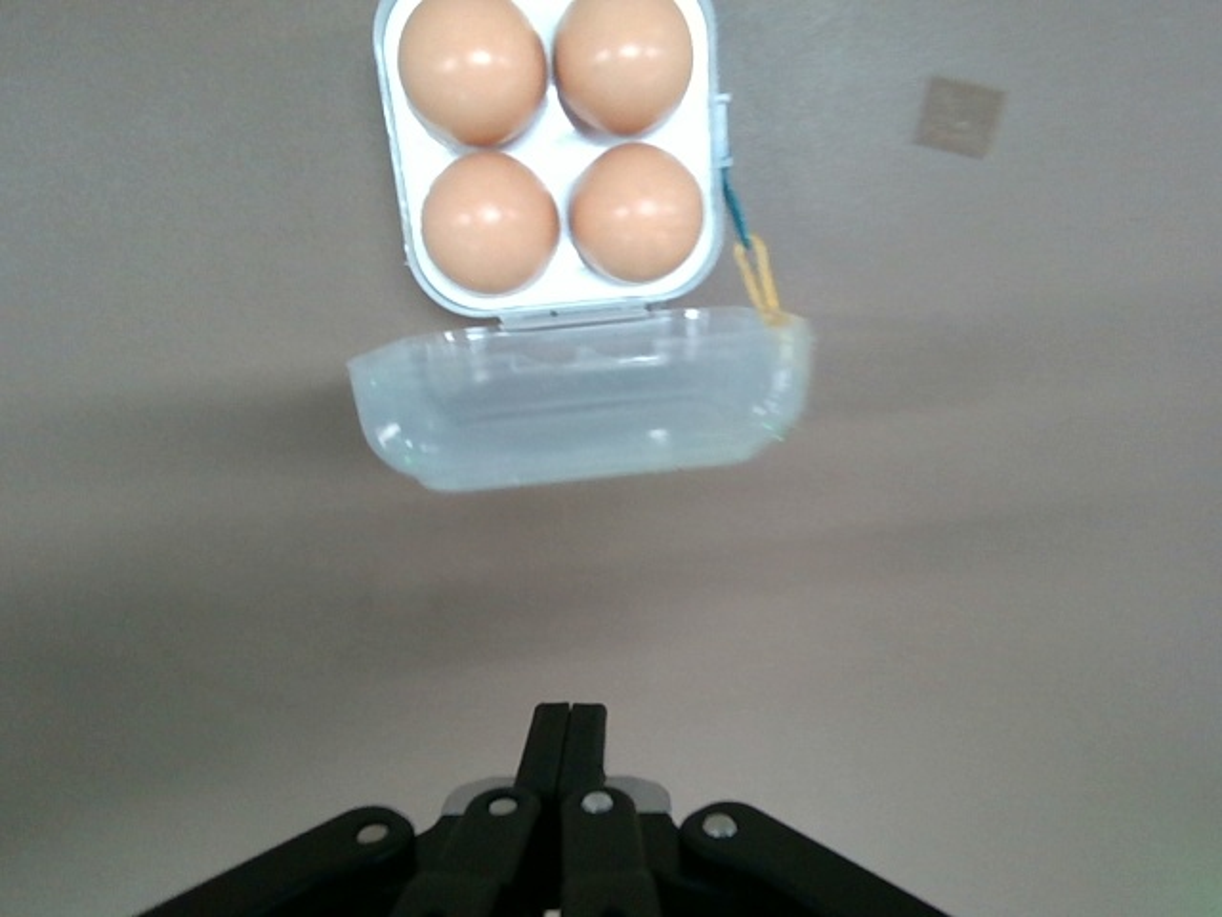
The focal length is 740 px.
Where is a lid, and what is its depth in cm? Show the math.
Pixel: (472, 409)
Endpoints: (362, 419), (807, 377)
Apparent span = √((807 - 362)² + (419 - 377)²) = 447 px
Real span ≈ 9.4 cm
Depth = focal length · real span / apparent span = 740 · 9.4 / 447 = 15.6 cm
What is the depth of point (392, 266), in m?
0.27
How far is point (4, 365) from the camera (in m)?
0.27
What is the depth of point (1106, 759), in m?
0.36
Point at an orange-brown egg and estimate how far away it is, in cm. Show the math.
Pixel: (638, 205)
Endpoints: (589, 262), (684, 166)
Apparent span = √((684 - 589)² + (262 - 166)²) = 135 px
Real span ≈ 3.9 cm
Depth = focal length · real span / apparent span = 740 · 3.9 / 135 = 21.4 cm
